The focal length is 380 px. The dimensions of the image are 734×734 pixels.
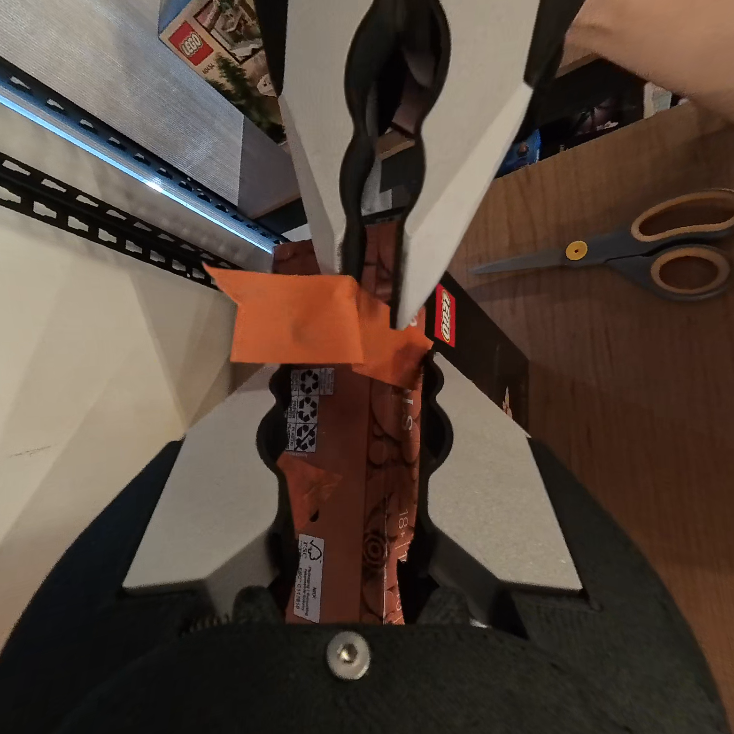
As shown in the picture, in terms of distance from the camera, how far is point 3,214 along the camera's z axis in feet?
1.283

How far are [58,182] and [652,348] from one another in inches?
22.83

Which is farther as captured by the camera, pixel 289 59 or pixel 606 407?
pixel 606 407

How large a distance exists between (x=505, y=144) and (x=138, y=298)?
51.8 centimetres

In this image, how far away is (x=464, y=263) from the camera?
16.11 inches

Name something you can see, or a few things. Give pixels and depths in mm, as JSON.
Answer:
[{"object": "wooden table", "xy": [641, 477], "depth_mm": 293}, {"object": "black box", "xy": [475, 346], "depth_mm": 207}, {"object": "slim brown cardboard box", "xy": [338, 477], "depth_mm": 133}]

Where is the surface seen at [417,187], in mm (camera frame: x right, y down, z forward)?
(13, -46, 103)

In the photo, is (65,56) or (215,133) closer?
(65,56)

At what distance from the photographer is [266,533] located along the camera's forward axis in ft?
0.223

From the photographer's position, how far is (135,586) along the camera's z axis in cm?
5.9

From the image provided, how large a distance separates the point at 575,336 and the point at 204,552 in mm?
350

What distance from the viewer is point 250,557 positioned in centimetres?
6.5

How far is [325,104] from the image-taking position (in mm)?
106

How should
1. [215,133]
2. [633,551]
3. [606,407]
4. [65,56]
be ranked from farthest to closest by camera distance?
[215,133]
[65,56]
[606,407]
[633,551]

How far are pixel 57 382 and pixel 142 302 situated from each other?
143mm

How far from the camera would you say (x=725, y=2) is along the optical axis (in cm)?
19.0

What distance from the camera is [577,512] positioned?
73 millimetres

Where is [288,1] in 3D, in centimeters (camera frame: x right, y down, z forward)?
(-2.1, -9.6, 10.7)
